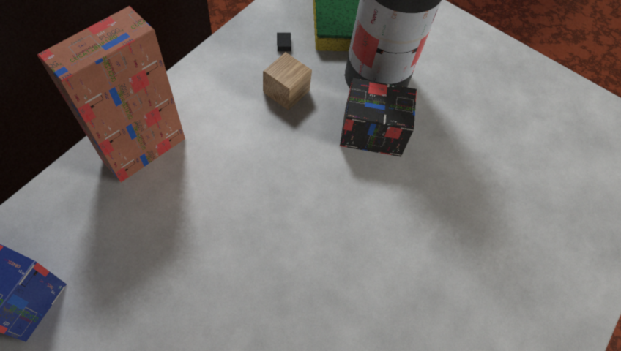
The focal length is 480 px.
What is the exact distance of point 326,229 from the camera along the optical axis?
1.798ft

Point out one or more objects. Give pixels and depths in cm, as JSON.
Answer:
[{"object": "box", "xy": [378, 117], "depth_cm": 55.0}, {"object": "cube", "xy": [286, 80], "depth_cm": 59.0}, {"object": "block", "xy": [283, 42], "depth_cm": 66.3}]

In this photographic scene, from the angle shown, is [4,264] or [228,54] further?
[228,54]

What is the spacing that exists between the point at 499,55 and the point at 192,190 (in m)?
0.471

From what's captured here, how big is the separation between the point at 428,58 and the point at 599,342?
0.407 metres

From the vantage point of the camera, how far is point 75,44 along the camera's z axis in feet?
1.362

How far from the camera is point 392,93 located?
0.568 m

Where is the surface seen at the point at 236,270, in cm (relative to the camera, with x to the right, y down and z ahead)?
(-8.0, 10.2, 51.8)

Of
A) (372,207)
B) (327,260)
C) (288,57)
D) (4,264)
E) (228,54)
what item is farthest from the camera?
(228,54)

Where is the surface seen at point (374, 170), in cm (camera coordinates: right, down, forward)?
(7.8, -0.7, 59.0)

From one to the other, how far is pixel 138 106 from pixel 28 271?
183mm

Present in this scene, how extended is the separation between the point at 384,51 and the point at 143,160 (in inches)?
11.99

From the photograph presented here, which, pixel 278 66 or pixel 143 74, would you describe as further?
pixel 278 66

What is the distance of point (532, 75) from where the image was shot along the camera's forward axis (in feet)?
2.237

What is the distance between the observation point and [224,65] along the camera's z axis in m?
0.649

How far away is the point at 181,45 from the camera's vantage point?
1201 mm

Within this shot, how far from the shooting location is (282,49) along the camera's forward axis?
664mm

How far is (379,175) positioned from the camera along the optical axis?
1.926 feet
